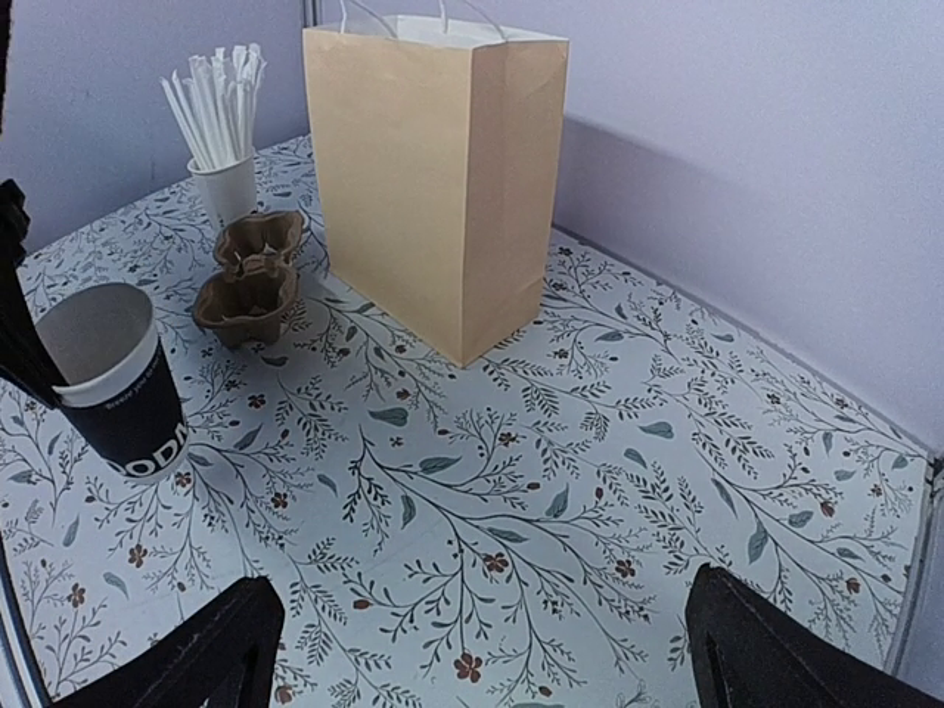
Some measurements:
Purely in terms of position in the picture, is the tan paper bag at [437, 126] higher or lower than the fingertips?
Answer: Higher
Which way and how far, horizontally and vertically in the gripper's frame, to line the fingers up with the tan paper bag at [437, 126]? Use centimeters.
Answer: 2.5 centimeters to the left / 9.0 centimeters up
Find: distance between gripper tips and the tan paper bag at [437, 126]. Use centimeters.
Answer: Approximately 30.2 centimeters
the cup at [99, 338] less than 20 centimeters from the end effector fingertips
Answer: No
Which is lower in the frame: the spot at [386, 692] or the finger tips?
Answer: The spot at [386, 692]
